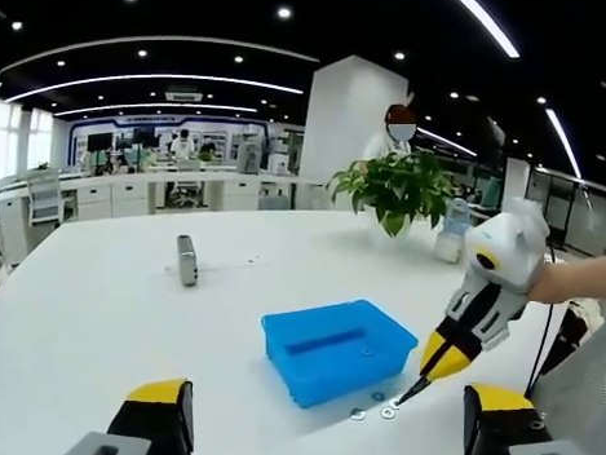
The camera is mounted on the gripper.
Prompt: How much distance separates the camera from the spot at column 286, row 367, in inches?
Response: 9.8 in or so.

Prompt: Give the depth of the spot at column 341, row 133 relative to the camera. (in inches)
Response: It's 114.3 in away.

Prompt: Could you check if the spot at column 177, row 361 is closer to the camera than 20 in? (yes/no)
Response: yes

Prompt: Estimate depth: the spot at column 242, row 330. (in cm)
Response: Depth: 37.2 cm.

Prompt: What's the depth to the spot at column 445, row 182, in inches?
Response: 29.6 in.

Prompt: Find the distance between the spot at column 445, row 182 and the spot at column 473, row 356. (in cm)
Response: It comes to 67.2 cm.

